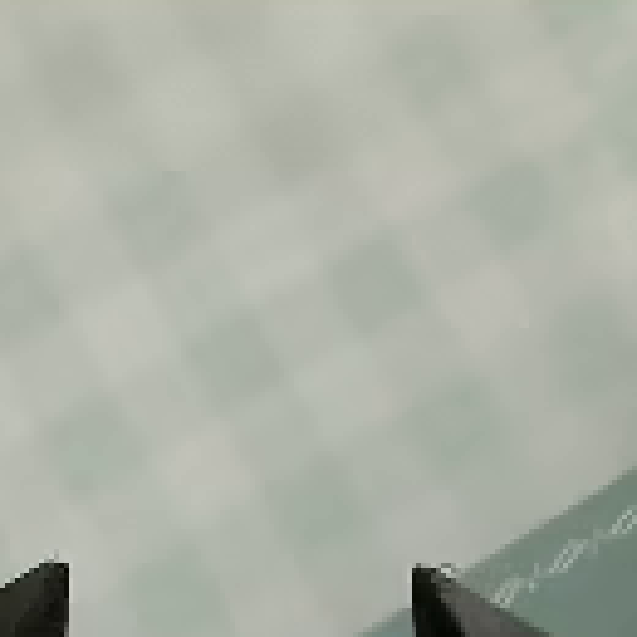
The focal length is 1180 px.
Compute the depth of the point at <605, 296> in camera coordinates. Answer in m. The point at <605, 296> appears at a camera distance of 0.590 metres.
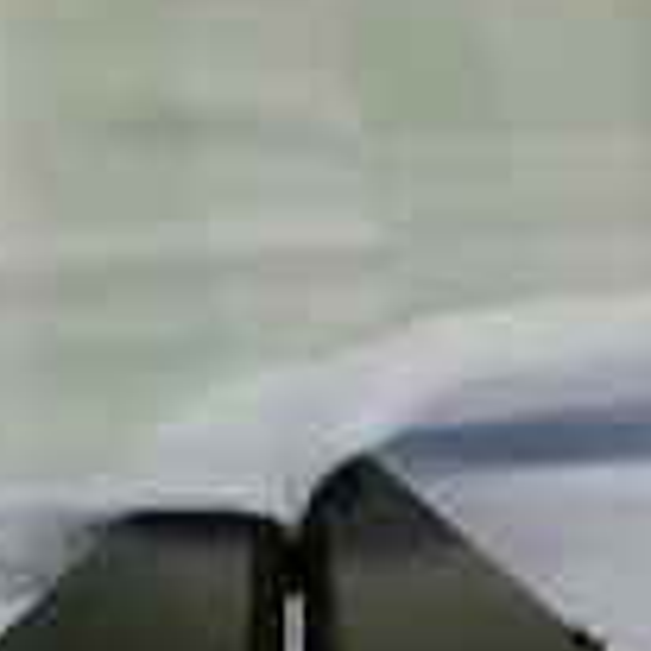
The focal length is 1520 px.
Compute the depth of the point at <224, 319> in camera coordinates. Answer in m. The point at <224, 319> appears at a camera distance of 0.315 metres.
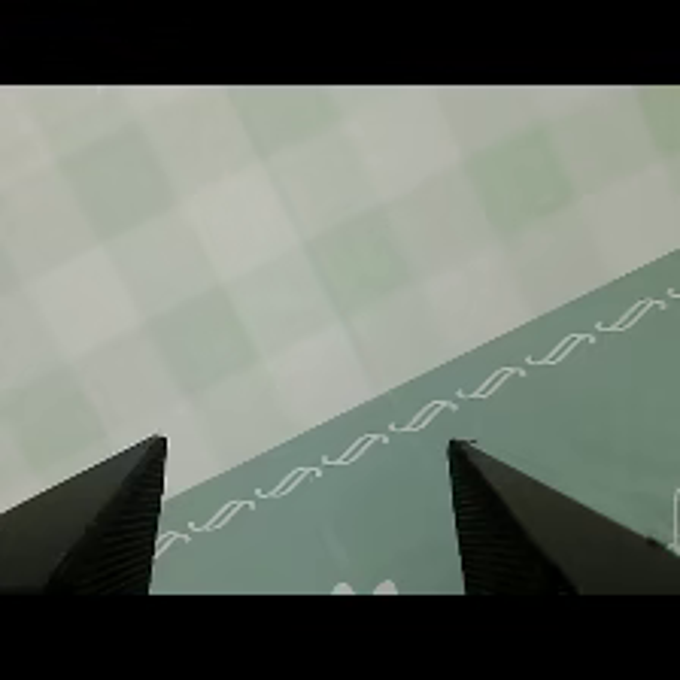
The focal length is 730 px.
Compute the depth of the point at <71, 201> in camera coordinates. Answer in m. The point at <71, 201> appears at a camera distance of 0.316 metres.
